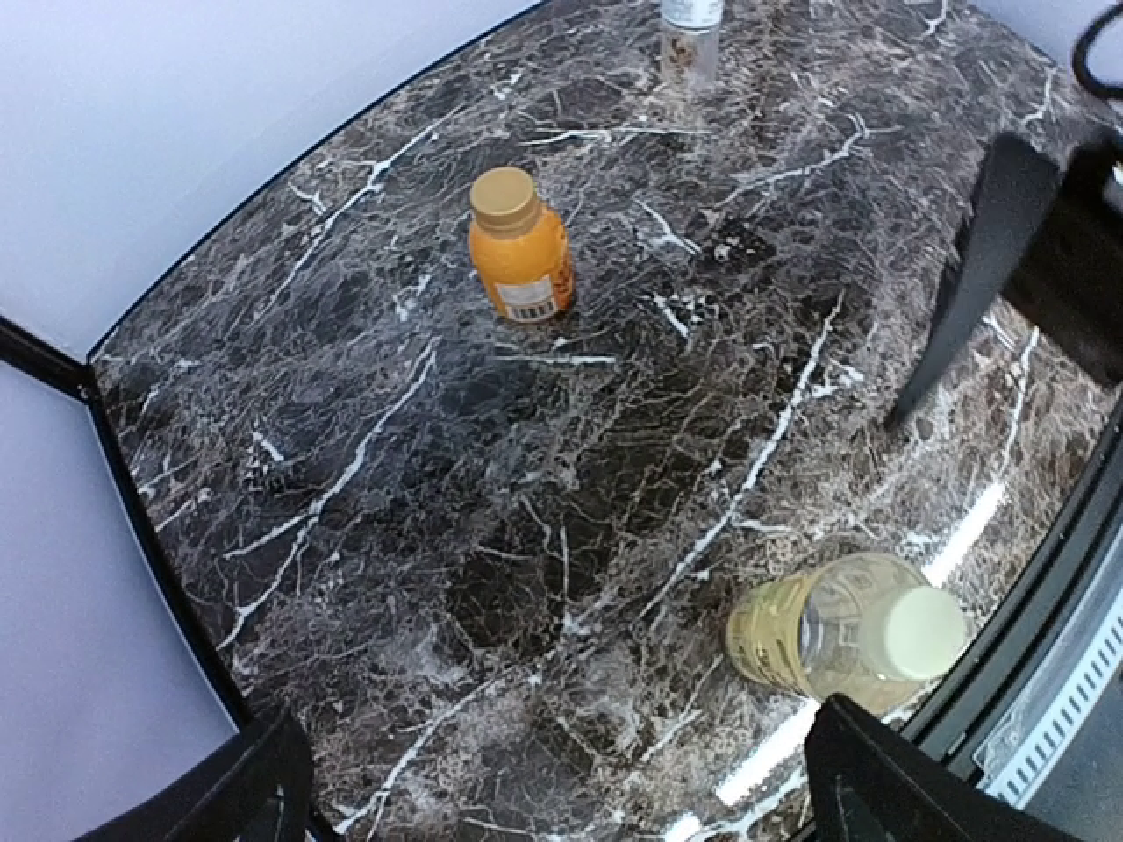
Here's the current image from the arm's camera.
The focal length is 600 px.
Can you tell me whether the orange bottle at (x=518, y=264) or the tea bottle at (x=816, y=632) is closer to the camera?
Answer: It looks like the tea bottle is nearer.
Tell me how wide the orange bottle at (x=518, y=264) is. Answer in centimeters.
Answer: Approximately 6 cm.
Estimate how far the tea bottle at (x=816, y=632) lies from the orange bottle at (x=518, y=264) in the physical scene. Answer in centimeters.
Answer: 27 cm or so.
